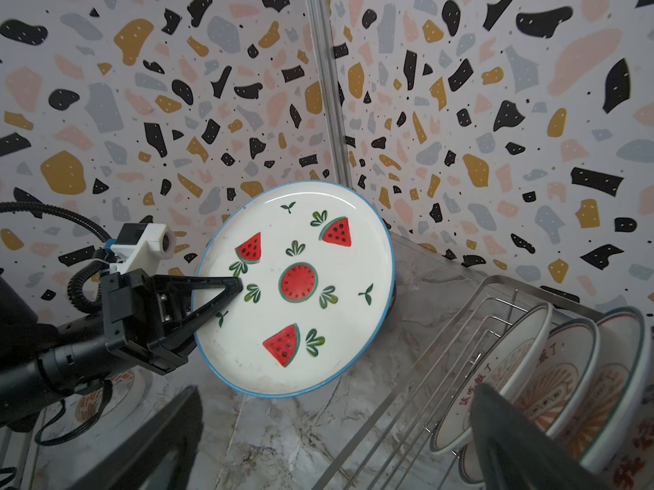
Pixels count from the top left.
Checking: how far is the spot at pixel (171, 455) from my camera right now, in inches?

about 3.1 inches

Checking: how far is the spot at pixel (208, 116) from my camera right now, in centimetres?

about 56.5 centimetres

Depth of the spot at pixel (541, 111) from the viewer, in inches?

about 14.4 inches

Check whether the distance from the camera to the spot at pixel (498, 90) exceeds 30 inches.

nope

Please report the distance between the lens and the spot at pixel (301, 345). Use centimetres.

about 24.4 centimetres

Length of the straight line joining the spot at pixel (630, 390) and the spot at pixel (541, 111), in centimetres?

about 35.3 centimetres

